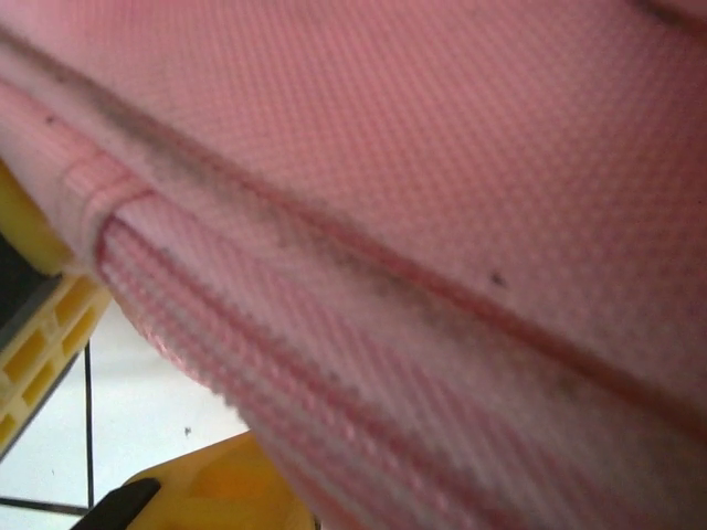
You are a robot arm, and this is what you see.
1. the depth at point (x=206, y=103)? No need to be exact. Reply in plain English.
The camera is separated from point (x=206, y=103) by 7cm.
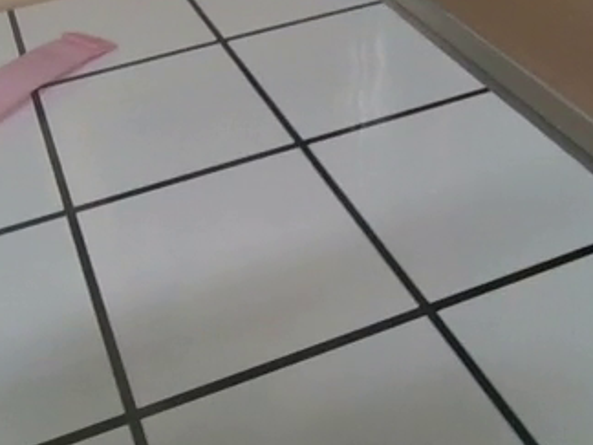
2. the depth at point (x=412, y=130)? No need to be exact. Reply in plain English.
The camera is separated from point (x=412, y=130) by 32cm.
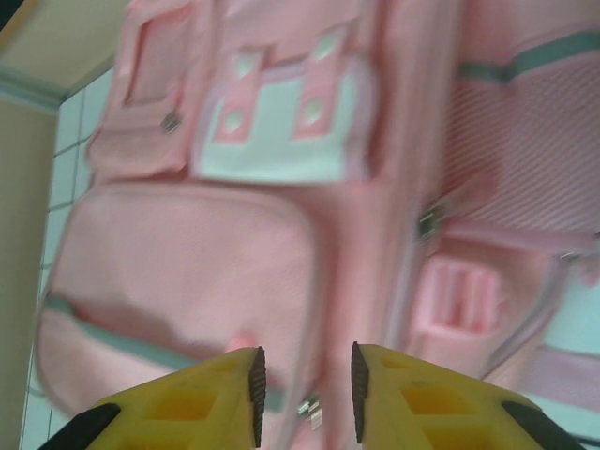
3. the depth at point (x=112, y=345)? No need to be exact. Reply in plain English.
The camera is separated from point (x=112, y=345) by 22cm.
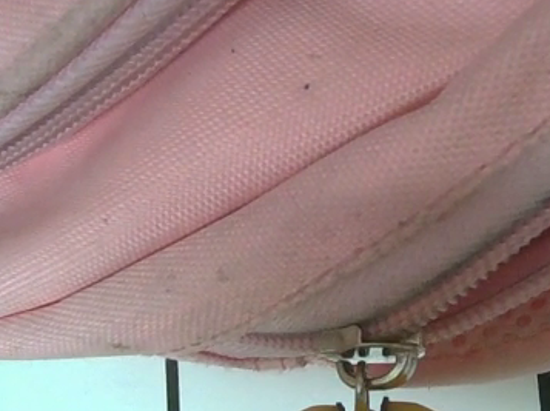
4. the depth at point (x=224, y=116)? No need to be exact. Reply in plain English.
The camera is separated from point (x=224, y=116) by 8cm.
